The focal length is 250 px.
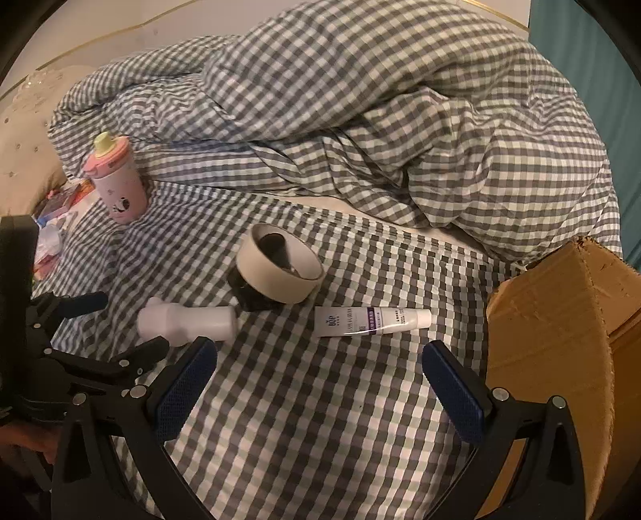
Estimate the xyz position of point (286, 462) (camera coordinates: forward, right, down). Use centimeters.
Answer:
(15.3, -2.7, 15.7)

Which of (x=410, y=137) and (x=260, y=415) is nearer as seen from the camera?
(x=260, y=415)

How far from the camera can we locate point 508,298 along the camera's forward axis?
0.167 metres

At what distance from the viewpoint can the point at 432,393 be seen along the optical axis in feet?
0.621

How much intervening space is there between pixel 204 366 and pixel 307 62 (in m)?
0.300

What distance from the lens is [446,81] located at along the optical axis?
187 millimetres

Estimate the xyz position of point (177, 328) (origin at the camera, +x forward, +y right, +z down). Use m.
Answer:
(0.190, -0.128, 0.054)

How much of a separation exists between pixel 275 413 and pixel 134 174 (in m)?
0.408

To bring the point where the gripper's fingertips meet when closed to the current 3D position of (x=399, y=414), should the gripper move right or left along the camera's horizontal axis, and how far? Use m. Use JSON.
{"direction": "right", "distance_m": 0.067}

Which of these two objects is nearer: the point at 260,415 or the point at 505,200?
the point at 260,415

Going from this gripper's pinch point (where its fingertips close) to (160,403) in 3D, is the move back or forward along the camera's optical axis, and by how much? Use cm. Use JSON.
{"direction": "back", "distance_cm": 7.0}

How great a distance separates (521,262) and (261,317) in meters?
0.335

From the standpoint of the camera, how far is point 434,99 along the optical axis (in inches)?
7.66

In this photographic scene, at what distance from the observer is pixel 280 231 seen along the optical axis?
259mm

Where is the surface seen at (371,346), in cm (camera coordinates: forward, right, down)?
(22.0, 4.7, 7.3)

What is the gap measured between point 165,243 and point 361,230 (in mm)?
269

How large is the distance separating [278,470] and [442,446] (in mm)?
144

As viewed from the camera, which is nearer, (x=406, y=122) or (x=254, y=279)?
(x=254, y=279)

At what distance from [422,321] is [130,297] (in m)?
0.331

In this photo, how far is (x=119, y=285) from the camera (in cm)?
24.2

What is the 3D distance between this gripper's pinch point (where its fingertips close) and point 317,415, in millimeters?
101

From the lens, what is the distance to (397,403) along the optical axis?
0.186 metres

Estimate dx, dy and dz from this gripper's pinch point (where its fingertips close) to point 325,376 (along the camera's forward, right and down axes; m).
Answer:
(0.075, 0.003, 0.059)

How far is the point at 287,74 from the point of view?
0.222 metres

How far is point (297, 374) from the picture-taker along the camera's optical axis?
0.205 meters

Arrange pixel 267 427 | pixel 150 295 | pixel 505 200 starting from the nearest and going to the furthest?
1. pixel 267 427
2. pixel 505 200
3. pixel 150 295

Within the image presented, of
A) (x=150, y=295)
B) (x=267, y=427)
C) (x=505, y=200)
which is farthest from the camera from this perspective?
(x=150, y=295)
